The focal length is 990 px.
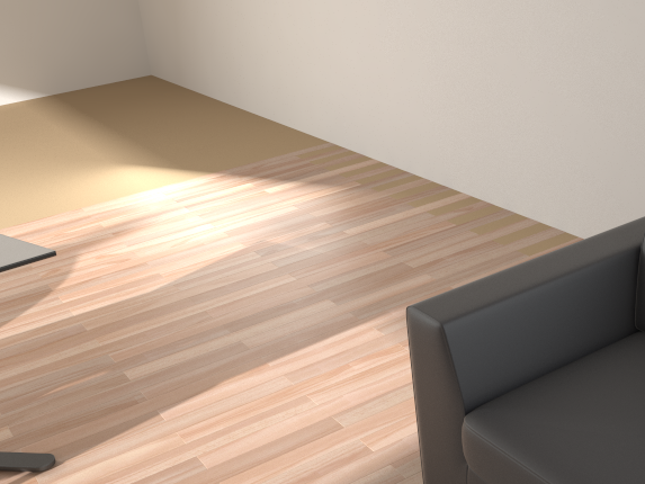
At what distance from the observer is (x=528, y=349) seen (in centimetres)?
232

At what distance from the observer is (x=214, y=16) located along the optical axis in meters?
7.14

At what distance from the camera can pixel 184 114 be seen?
7.22 meters

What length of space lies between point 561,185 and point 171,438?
202cm

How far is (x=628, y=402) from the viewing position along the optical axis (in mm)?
2133

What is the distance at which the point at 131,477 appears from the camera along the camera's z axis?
3.01 m

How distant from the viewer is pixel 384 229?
15.1ft

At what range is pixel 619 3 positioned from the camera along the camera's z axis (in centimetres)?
361

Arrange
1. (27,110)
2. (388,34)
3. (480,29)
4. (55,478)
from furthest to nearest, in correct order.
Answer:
(27,110)
(388,34)
(480,29)
(55,478)

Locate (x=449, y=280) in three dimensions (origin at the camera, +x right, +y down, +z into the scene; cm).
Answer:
(51, 16, 398)

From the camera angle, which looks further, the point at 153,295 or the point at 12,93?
the point at 12,93

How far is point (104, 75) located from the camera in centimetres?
856

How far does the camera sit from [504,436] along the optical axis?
2.11 meters

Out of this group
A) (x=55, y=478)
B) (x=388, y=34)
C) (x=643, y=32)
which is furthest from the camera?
(x=388, y=34)

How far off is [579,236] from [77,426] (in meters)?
2.18

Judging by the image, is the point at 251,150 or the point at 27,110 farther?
the point at 27,110

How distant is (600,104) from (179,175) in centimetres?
275

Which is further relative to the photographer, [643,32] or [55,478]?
[643,32]

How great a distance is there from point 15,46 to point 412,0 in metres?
4.41

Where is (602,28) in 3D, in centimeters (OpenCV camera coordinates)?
(109, -83, 373)

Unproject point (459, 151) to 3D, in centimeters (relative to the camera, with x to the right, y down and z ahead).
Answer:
(68, -45, 485)

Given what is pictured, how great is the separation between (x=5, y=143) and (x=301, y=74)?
7.29 feet

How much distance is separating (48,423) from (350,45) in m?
2.92
